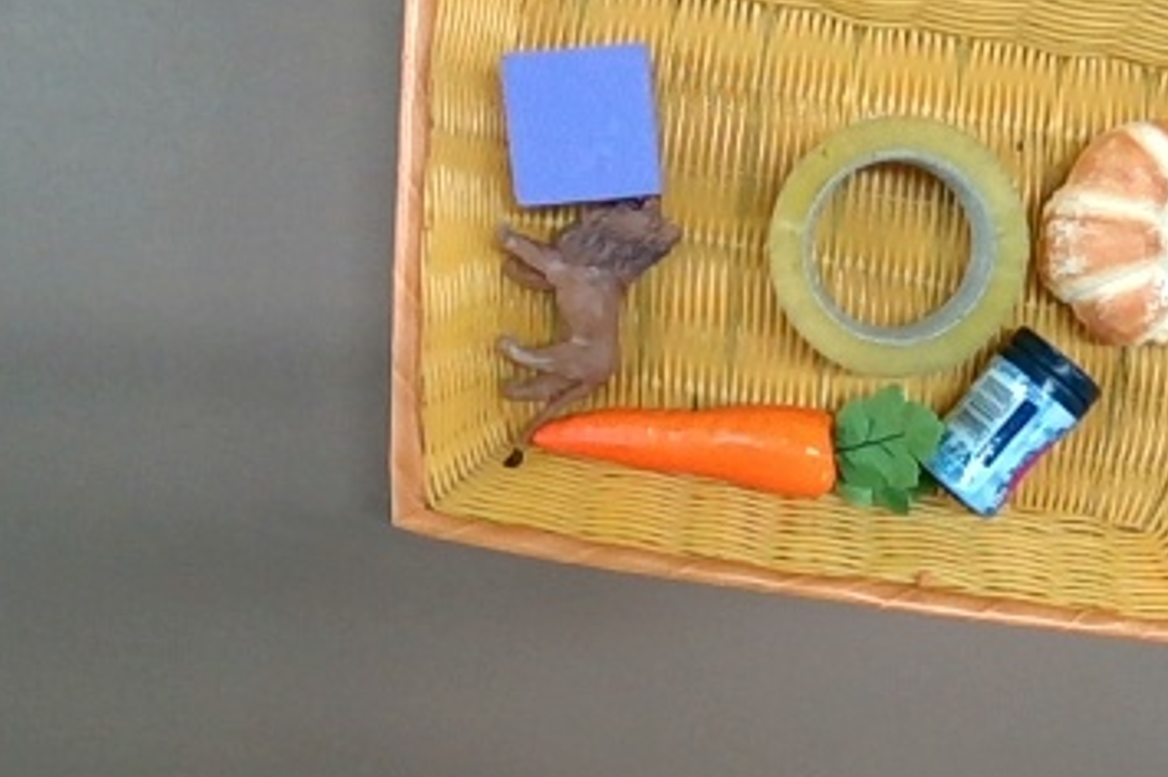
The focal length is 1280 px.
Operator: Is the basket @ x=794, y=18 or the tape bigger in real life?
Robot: basket
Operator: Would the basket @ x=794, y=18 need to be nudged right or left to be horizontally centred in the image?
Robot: left
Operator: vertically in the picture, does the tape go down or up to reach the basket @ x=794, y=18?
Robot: up
